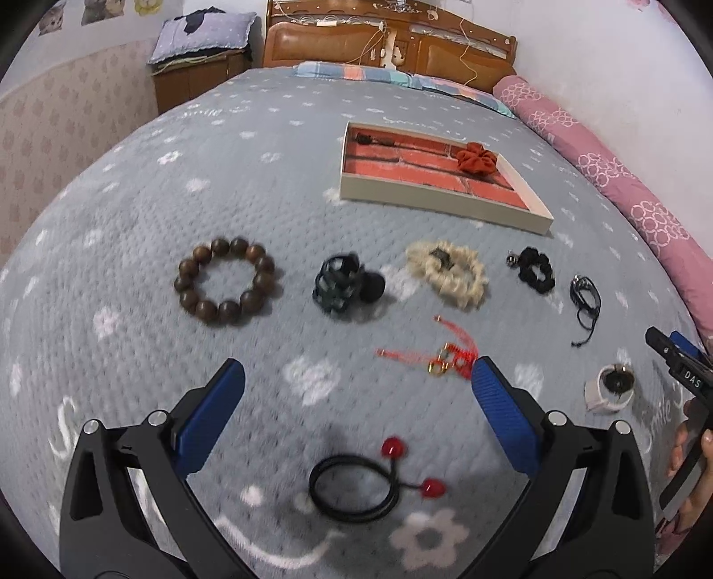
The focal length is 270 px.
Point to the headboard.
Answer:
(392, 40)

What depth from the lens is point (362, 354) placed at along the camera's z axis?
199 mm

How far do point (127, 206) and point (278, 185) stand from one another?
224mm

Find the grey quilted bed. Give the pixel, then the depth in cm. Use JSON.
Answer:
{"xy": [133, 187], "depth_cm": 30.3}

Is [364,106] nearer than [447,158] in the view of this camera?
No

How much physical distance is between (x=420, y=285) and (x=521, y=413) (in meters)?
0.187

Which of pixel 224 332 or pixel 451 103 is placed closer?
pixel 224 332

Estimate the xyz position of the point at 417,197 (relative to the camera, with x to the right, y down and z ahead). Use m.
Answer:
(0.075, -0.107, 0.320)

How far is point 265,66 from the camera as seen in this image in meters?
1.290

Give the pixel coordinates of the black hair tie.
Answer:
[351, 487]

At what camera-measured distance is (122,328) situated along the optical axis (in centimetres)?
16.9

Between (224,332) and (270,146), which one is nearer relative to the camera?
(224,332)

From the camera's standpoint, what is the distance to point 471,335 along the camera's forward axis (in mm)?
222

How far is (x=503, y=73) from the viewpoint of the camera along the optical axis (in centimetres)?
126.3

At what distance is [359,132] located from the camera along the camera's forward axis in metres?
0.459

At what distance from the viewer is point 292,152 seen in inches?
16.04

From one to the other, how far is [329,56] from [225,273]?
5.737 ft

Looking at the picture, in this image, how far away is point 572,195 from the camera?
1.706ft

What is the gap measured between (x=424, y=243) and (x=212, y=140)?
1.453 ft

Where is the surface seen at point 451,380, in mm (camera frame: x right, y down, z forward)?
(72, 73, 192)
